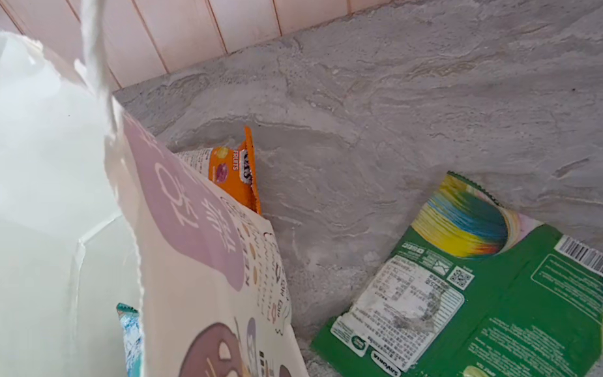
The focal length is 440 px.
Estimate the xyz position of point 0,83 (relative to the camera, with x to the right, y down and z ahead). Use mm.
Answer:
(-122, -43, 158)

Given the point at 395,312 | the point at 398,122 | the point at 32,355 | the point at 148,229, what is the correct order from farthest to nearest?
1. the point at 398,122
2. the point at 395,312
3. the point at 32,355
4. the point at 148,229

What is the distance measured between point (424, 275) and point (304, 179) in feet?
0.455

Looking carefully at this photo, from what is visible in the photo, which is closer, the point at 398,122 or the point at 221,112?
the point at 398,122

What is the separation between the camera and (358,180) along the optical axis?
0.433m

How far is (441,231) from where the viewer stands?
36.9 centimetres

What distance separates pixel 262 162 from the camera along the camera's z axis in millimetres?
462

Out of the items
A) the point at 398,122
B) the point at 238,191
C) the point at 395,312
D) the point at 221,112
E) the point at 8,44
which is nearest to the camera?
the point at 8,44

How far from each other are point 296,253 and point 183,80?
270mm

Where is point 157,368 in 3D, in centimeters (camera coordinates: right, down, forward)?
(-2.9, 3.5, 8.4)

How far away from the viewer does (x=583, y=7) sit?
1.566 ft

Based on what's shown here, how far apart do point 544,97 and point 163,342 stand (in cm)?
42.1

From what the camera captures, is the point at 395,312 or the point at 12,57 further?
the point at 395,312

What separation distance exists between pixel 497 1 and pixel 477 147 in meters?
0.149

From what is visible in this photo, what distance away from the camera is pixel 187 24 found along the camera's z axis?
0.513m

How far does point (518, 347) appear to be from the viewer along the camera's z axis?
0.329m

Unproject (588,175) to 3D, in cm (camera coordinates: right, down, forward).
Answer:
(19.6, -0.5, 40.4)

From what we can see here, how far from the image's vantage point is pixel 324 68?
1.658 ft

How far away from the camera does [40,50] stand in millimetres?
150

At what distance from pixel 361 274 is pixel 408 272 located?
0.042 metres

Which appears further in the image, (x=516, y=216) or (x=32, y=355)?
(x=516, y=216)

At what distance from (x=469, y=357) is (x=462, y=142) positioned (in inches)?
6.89

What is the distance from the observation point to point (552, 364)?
0.325m
